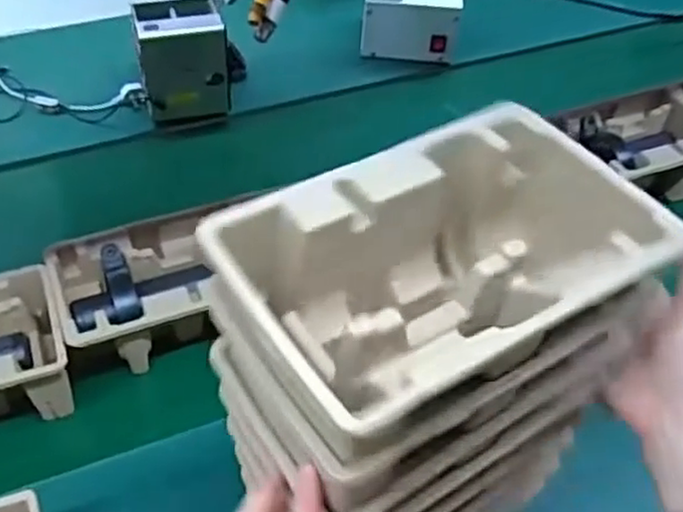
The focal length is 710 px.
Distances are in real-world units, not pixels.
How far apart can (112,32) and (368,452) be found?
40.03 inches

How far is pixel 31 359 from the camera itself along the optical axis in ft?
2.377

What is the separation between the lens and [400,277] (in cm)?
44.3

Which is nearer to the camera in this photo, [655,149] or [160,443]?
[160,443]

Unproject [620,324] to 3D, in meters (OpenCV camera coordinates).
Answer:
(0.166, 0.041, 0.432)

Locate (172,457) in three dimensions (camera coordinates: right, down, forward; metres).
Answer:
(-0.195, 0.232, 0.795)

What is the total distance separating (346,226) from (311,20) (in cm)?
91.6

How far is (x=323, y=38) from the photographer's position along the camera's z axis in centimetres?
121.6

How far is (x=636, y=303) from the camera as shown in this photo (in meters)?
0.421

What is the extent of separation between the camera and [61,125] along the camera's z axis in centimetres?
107.9

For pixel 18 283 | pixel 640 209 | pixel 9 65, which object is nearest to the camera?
pixel 640 209

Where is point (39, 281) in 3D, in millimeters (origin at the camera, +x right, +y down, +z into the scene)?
(-336, 28, 770)

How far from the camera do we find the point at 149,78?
40.17 inches

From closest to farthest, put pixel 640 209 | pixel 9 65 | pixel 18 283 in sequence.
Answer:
1. pixel 640 209
2. pixel 18 283
3. pixel 9 65

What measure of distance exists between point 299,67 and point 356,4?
0.489 feet

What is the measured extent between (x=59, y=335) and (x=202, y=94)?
1.626 feet

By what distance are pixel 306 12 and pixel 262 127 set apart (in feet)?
0.672

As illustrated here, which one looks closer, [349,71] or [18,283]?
[18,283]

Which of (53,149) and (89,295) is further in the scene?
(53,149)

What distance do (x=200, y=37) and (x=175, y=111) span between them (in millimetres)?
114

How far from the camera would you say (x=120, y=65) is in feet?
3.696

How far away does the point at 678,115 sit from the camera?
1052 millimetres

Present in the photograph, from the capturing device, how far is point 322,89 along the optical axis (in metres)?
1.245
